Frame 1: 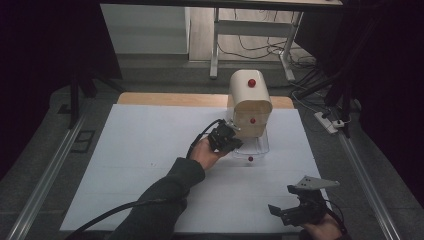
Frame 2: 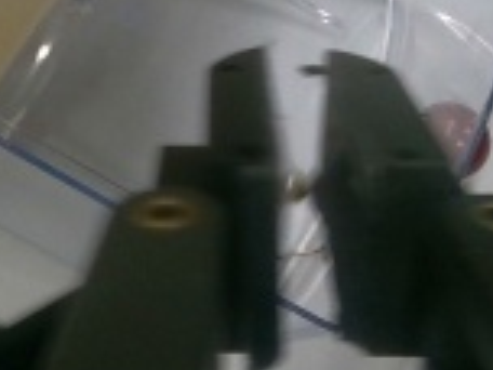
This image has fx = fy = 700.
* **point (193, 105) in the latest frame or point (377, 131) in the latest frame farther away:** Point (193, 105) in the latest frame
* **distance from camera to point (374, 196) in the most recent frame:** 8.5cm
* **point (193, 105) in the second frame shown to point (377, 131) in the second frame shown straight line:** 9.8cm
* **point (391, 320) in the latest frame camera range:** 8.9cm
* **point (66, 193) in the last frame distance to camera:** 17.5cm
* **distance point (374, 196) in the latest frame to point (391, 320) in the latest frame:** 1.7cm
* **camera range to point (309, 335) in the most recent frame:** 16.5cm
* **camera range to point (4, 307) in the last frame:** 16.3cm
